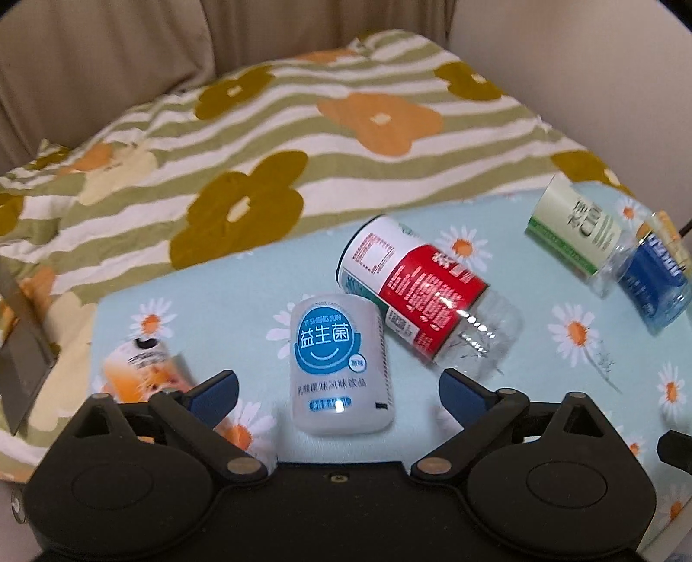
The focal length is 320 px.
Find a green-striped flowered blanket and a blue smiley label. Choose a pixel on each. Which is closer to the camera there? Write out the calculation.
Green-striped flowered blanket: pixel (292, 147), depth ≈ 57.1 cm
Blue smiley label: pixel (325, 344), depth ≈ 17.1 cm
Comparison: 17.1 < 57.1
Answer: blue smiley label
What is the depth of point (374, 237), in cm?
20.4
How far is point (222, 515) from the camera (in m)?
0.046
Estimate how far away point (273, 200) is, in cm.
52.7
